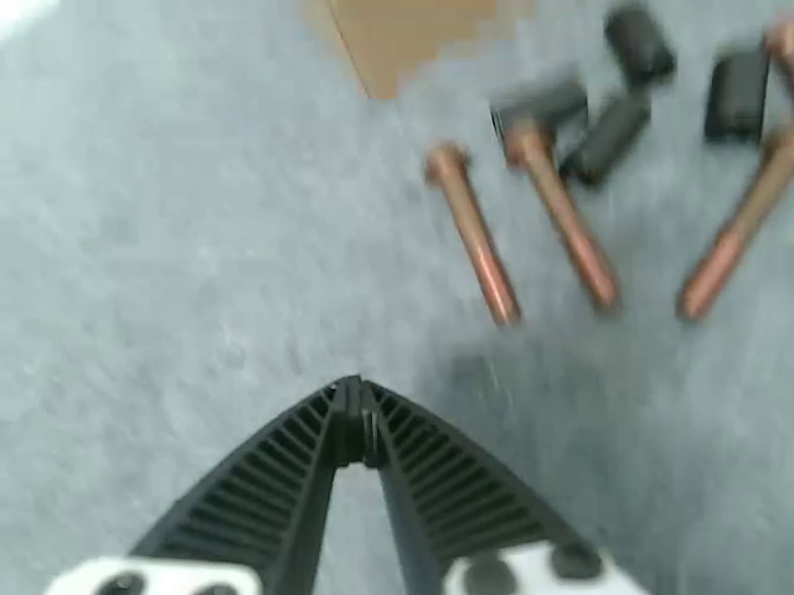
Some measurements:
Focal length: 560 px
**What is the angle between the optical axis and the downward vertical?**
29 deg.

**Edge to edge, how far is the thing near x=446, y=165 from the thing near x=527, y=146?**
0.6 inches.

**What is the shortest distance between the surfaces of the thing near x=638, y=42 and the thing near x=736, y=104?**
0.6 inches.

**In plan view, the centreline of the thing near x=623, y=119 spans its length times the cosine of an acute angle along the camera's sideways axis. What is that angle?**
47 deg.

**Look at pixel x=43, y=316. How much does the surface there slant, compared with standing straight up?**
90 deg.

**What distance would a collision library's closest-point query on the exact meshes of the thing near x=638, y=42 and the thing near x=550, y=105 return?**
0.7 inches.

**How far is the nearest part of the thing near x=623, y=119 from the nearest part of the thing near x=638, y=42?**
0.6 inches.

